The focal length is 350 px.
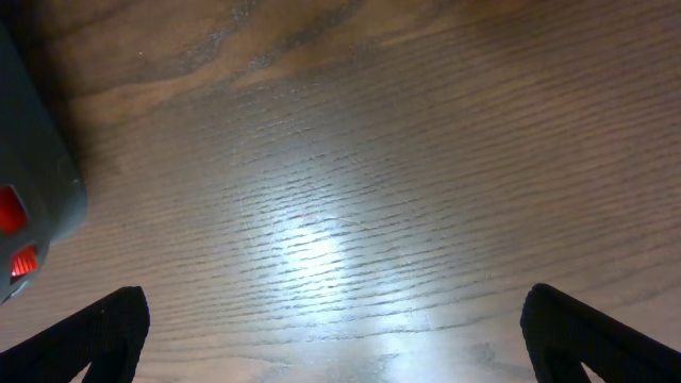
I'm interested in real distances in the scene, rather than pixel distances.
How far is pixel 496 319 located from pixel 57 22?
28.7 centimetres

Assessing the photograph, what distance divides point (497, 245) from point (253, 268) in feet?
0.463

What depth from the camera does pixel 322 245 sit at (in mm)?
199

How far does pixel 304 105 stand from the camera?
0.567 feet

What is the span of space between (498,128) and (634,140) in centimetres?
6.3

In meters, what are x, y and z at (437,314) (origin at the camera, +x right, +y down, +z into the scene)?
(0.060, 0.075, 0.207)

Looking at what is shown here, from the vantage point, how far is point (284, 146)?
18.1cm

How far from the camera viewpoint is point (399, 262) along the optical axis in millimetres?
198

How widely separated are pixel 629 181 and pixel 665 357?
0.146 m

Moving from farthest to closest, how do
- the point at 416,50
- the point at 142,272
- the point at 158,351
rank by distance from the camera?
1. the point at 158,351
2. the point at 142,272
3. the point at 416,50

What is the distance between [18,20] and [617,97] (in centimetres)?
29.3

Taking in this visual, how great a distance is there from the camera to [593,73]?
0.503 feet

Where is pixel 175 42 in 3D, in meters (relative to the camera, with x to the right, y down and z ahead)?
(-0.080, -0.073, 0.169)

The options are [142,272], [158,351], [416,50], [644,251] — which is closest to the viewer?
[416,50]

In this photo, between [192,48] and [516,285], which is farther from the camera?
[516,285]

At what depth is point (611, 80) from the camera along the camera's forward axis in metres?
0.153

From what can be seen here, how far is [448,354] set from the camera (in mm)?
217

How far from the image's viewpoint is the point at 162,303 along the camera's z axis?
0.750 feet

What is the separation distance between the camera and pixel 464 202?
0.181 meters

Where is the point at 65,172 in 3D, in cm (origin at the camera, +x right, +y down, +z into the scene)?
(-15.0, -0.9, 18.8)

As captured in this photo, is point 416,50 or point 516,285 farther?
point 516,285

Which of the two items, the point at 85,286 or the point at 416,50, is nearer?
the point at 416,50

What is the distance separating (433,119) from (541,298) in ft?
0.350
